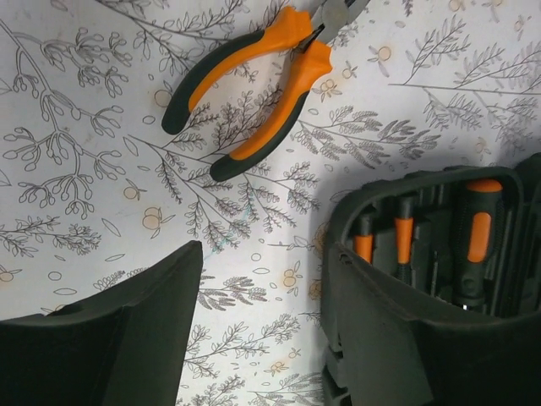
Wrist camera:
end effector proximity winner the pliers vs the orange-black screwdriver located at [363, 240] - The orange-black screwdriver
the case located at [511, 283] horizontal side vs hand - Right
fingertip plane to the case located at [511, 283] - 0.032 m
